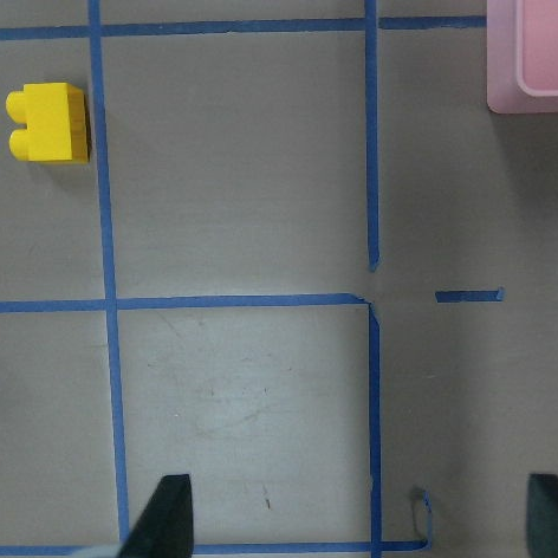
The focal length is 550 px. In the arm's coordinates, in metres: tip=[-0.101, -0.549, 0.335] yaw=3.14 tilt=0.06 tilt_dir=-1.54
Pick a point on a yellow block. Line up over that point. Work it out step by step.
Yellow block: pixel (50, 122)
Where the gripper would land: (338, 327)
Offset right in the image ≈ -0.238 m
Offset up in the image ≈ 0.182 m
Image right, in the arm's axes = (cos(yaw), sin(yaw)) = (cos(3.14), sin(3.14)) = (-1.000, 0.002)
Image up, in the arm's axes = (-sin(yaw), cos(yaw)) = (-0.002, -1.000)
Move = offset right * image right + offset up * image up = -0.238 * (-1.000, 0.002) + 0.182 * (-0.002, -1.000) = (0.238, -0.182) m
Target = tip + move = (-0.101, -0.549) + (0.238, -0.182) = (0.137, -0.731) m
Length of the move = sqrt(0.238^2 + (-0.182)^2) = 0.300 m
Already lined up (within 0.02 m)? 0.300 >= 0.02, so no
